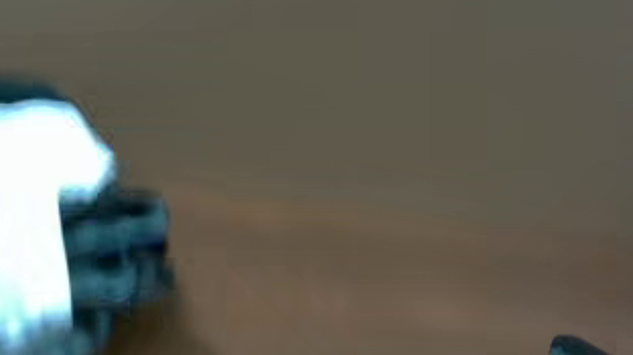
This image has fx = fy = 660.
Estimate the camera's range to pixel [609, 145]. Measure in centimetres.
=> The camera is 71.2cm from pixel [609, 145].
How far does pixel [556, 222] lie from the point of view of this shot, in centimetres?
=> Estimated at 74.3cm.
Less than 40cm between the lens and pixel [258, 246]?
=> no
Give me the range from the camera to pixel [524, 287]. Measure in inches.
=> That's 25.2in.
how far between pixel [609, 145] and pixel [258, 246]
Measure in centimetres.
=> Roughly 38.1cm in a straight line.
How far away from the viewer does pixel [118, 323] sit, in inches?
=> Depth: 17.6in.
